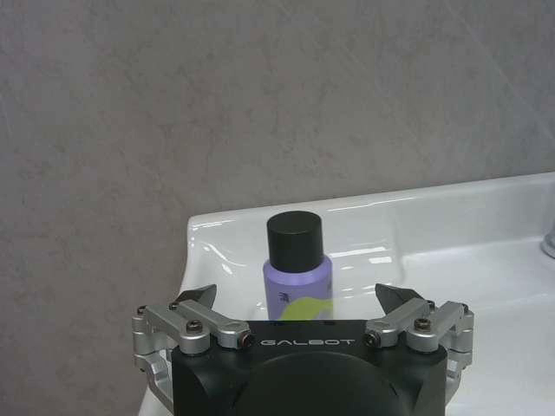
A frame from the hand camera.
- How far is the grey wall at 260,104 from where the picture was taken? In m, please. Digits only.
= 0.335
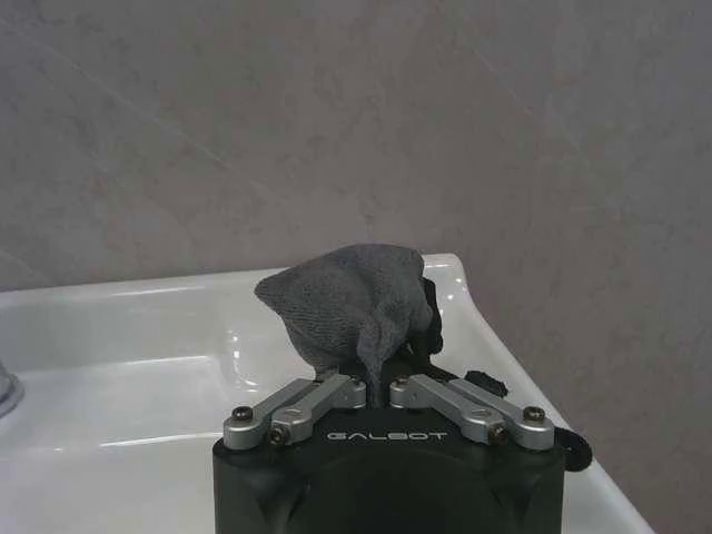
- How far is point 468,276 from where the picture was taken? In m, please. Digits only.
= 0.442
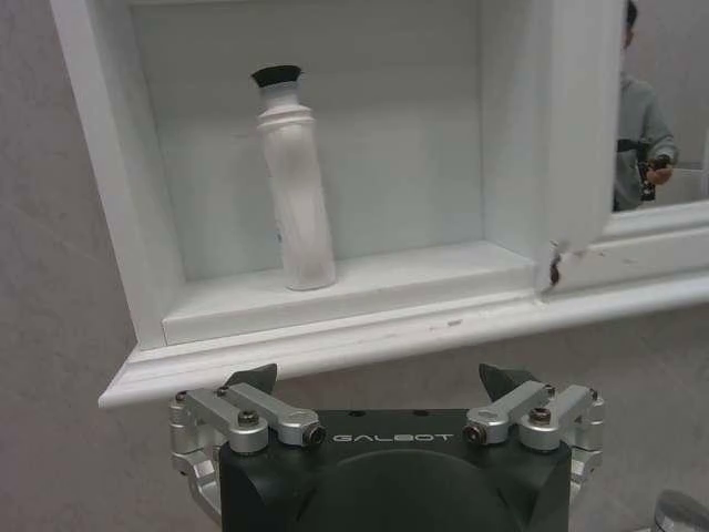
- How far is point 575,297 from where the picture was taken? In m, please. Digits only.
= 0.309
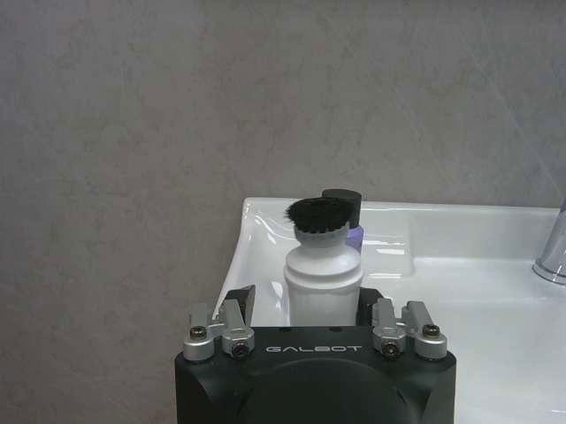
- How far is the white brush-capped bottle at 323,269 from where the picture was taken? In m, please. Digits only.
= 0.187
